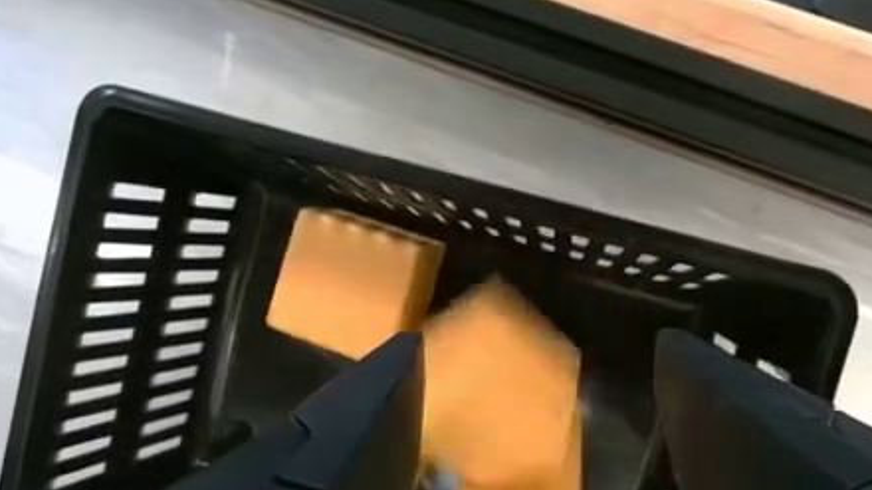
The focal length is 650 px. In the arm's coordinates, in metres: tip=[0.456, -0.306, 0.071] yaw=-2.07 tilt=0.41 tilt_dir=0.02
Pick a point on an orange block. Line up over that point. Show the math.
Orange block: pixel (502, 425)
Spot straight below the gripper: (583, 324)
Error right in the picture ≈ -0.016 m
Error up in the picture ≈ -0.019 m
Picture right, in the arm's axes = (cos(yaw), sin(yaw)) = (cos(-2.07), sin(-2.07)) = (-0.479, -0.878)
Picture up, in the arm's axes = (-sin(yaw), cos(yaw)) = (0.878, -0.479)
Move = error right × picture right + error up × picture up = -0.016 × (-0.479, -0.878) + (-0.019) × (0.878, -0.479) = (-0.009, 0.023) m
New position = tip + move = (0.456, -0.306) + (-0.009, 0.023) = (0.447, -0.283) m
Distance to move = √((-0.009)² + 0.023²) = 0.025 m
Lined up already (within 0.02 m)? 0.025 ≥ 0.02, so no
